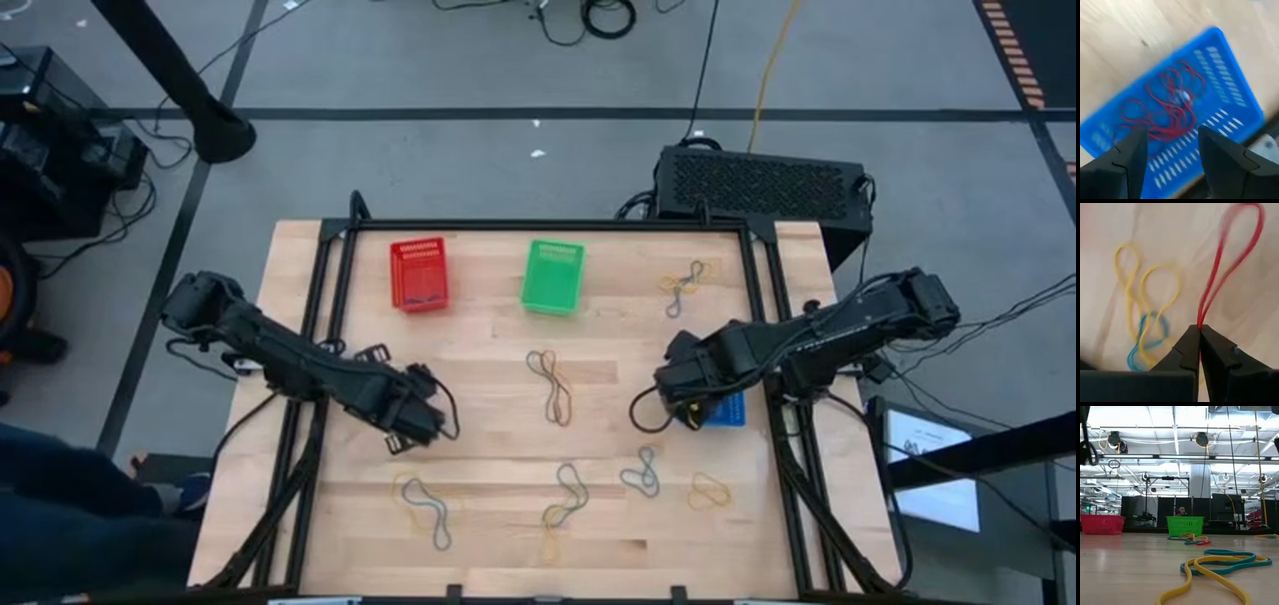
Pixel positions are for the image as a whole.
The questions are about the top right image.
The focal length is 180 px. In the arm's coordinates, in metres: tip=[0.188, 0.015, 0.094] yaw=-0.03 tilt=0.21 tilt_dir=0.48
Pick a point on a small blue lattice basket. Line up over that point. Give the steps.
Small blue lattice basket: at (1174, 118)
Going straight down, the gripper lands at: (1151, 94)
Offset right in the picture ≈ 0.028 m
Offset up in the picture ≈ -0.033 m
Picture right, in the arm's axes = (cos(yaw), sin(yaw)) = (cos(-0.03), sin(-0.03)) = (1.000, -0.030)
Picture up, in the arm's axes = (-sin(yaw), cos(yaw)) = (0.030, 1.000)
Move = offset right × picture right + offset up × picture up = 0.028 × (1.000, -0.030) + (-0.033) × (0.030, 1.000) = (0.027, -0.034) m
New position = tip + move = (0.188, 0.015) + (0.027, -0.034) = (0.215, -0.019) m
Length of the move = √(0.027² + (-0.034)²) = 0.043 m
Lined up to begin with (within 0.02 m)? 0.043 ≥ 0.02, so no
